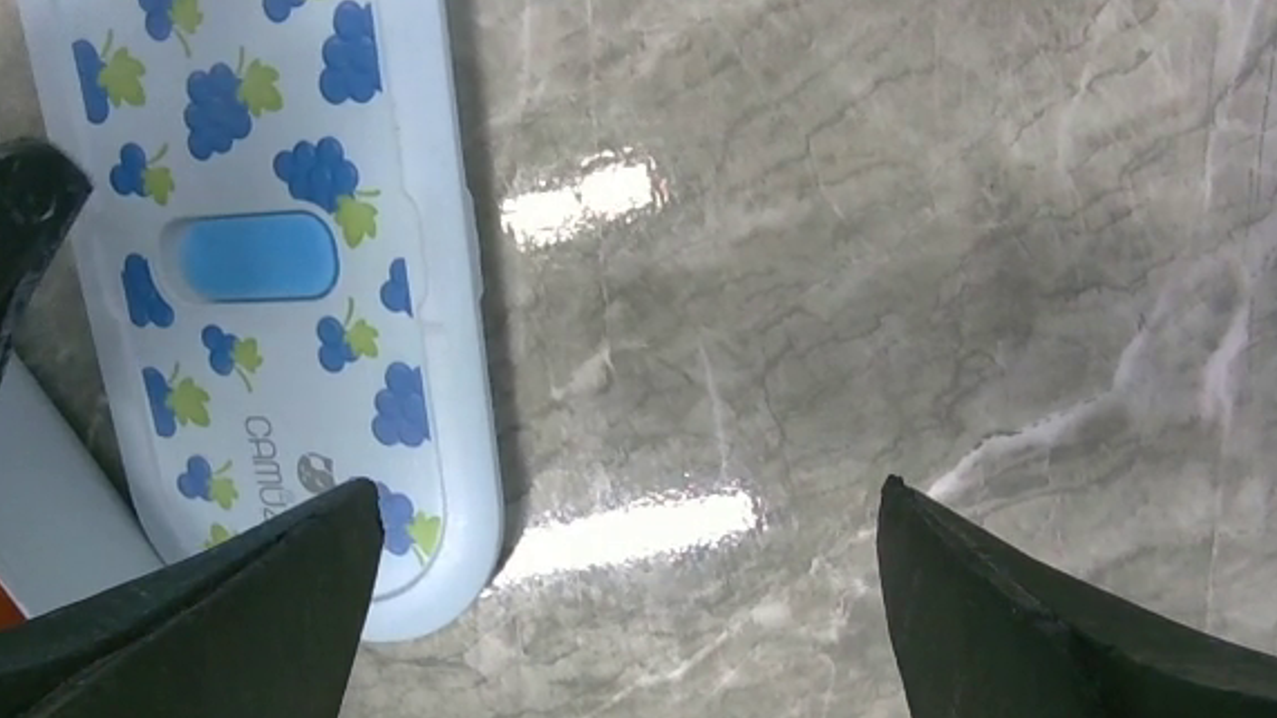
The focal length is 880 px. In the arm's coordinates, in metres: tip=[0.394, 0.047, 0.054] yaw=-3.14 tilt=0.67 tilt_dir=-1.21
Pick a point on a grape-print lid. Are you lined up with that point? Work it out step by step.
Grape-print lid: at (238, 36)
Spot straight below the gripper: (686, 431)
Error right in the image ≈ -0.093 m
Error up in the image ≈ 0.082 m
Image right, in the arm's axes = (cos(yaw), sin(yaw)) = (cos(-3.14), sin(-3.14)) = (-1.000, -0.002)
Image up, in the arm's axes = (-sin(yaw), cos(yaw)) = (0.002, -1.000)
Move = error right × image right + error up × image up = -0.093 × (-1.000, -0.002) + 0.082 × (0.002, -1.000) = (0.093, -0.082) m
Goal = tip + move = (0.394, 0.047) + (0.093, -0.082) = (0.487, -0.035) m
Length of the move = √(0.093² + (-0.082)²) = 0.124 m
Lined up (within 0.02 m)? 0.124 ≥ 0.02, so no
